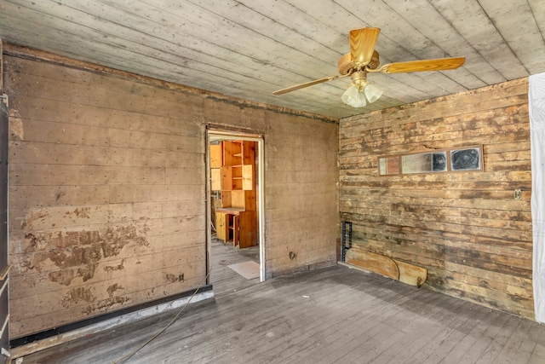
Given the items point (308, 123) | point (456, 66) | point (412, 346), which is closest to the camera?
point (456, 66)

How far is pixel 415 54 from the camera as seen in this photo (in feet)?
7.54

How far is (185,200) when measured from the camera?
3143 mm

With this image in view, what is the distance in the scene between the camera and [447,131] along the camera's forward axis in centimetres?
342

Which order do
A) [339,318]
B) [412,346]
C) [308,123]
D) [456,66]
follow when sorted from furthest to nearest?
[308,123], [339,318], [412,346], [456,66]

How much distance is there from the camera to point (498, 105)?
3004 mm

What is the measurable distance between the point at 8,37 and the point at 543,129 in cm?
513

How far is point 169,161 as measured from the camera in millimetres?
3023

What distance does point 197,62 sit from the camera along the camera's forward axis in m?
2.48

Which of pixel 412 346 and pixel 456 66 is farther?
pixel 412 346

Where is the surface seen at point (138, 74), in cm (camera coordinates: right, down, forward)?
(-149, -119, 277)

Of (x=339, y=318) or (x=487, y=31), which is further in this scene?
(x=339, y=318)

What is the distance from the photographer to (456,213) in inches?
132

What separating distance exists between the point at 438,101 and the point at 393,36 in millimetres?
2038

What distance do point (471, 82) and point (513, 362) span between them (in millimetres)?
2859

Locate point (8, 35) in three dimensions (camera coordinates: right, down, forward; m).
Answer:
(-2.14, -1.19, 2.02)

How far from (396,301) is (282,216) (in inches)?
76.8

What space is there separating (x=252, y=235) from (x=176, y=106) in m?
3.87

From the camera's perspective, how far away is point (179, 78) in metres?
2.89

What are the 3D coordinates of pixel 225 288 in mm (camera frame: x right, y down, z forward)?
(-692, 1558, 3654)

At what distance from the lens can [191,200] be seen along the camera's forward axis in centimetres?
319

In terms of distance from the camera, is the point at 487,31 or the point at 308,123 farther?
the point at 308,123

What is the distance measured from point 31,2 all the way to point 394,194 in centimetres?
448
